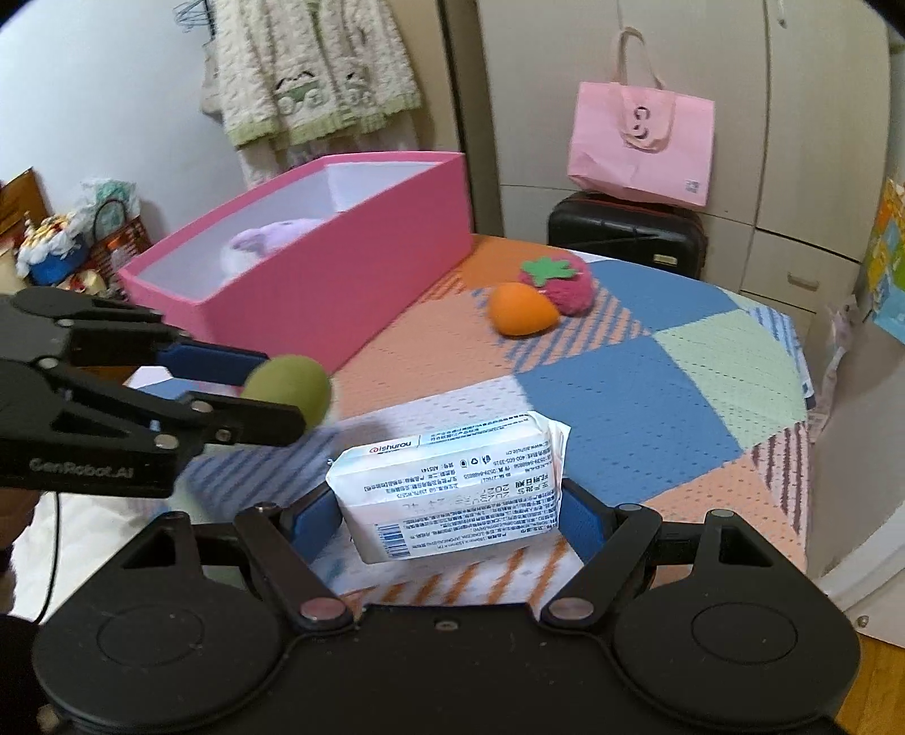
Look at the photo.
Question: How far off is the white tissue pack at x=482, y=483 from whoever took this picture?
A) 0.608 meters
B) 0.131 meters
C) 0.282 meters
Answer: B

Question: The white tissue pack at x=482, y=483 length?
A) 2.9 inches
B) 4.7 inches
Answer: A

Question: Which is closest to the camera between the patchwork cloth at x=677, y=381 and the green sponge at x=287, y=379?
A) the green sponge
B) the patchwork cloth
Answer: A

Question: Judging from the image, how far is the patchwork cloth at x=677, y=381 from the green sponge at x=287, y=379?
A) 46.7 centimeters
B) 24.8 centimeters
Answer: B

